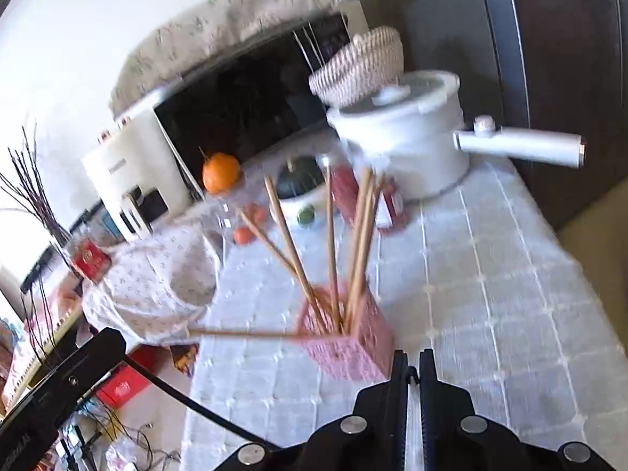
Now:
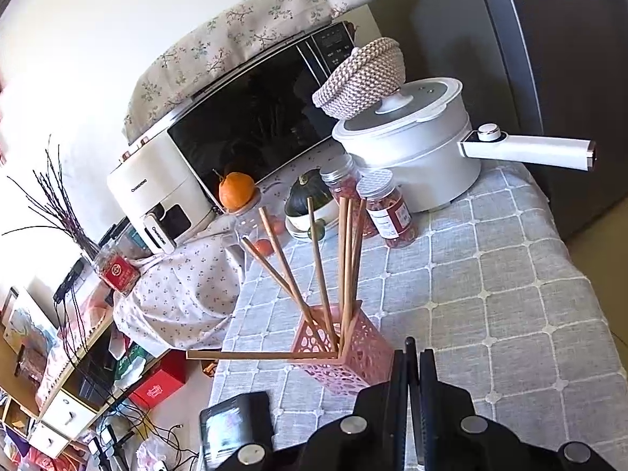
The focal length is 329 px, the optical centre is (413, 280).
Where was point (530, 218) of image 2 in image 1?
[521, 208]
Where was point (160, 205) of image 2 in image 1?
[137, 189]
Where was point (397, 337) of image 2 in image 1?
[397, 320]
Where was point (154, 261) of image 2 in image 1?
[127, 249]
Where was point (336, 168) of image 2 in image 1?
[327, 154]
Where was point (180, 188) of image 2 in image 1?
[160, 172]
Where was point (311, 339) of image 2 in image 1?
[312, 319]
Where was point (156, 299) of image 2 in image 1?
[128, 289]
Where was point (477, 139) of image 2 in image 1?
[472, 131]
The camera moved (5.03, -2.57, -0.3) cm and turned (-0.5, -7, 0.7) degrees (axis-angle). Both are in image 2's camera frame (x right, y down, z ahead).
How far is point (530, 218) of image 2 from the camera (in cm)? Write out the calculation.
Match in image 1: (521, 208)
Lens distortion: too large to triangulate
Depth ≈ 46.6 cm
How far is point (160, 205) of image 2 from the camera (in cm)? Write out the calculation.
Match in image 1: (137, 189)
Lens distortion: too large to triangulate
Depth ≈ 61.3 cm
